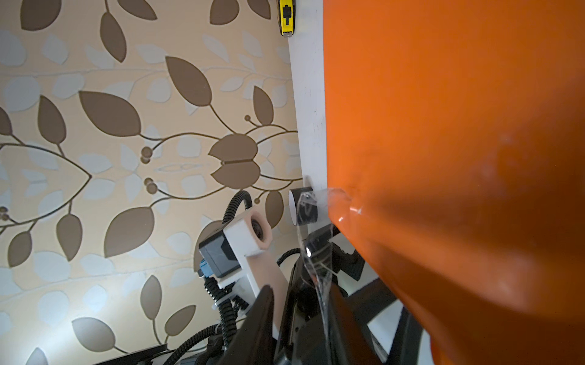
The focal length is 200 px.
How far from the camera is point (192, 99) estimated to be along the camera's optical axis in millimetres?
576

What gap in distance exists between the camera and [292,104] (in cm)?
64.0

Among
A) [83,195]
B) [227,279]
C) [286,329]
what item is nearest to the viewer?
[286,329]

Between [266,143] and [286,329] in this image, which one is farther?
[266,143]

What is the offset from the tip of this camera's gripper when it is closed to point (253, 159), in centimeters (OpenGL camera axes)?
(-13.2, 10.6, -52.8)

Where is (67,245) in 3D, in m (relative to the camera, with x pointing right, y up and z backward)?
(-0.574, -0.155, -0.510)

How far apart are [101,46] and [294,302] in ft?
2.494

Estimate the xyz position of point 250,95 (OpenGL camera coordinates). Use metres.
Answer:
(-0.139, 0.234, -0.615)

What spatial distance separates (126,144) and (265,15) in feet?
1.720

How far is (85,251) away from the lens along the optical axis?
520 mm

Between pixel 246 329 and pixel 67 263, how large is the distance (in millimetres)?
728

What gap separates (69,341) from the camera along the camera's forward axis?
52.5 centimetres

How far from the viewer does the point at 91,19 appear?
519 mm

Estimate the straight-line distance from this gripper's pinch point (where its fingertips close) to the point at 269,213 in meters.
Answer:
0.555

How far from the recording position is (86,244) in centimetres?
52.0

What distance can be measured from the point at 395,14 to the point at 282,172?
0.581 m

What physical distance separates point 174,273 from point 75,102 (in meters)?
0.480

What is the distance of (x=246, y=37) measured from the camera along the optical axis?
609 mm

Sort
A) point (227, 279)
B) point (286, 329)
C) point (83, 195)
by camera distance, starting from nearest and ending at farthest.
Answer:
point (286, 329), point (227, 279), point (83, 195)

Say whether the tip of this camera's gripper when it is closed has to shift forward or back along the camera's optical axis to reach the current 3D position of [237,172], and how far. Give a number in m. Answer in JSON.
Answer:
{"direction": "forward", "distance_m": 0.518}

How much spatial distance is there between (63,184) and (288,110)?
0.607 m

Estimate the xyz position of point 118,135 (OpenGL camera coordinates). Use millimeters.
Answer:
(-465, 106, -531)

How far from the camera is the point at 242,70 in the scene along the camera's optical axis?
0.608 metres

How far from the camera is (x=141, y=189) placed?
547mm

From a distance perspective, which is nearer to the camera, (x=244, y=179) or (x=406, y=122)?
(x=406, y=122)

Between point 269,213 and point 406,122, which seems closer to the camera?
point 406,122

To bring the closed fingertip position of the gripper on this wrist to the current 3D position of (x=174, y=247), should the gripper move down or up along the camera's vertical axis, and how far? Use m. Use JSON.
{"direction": "down", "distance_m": 0.128}
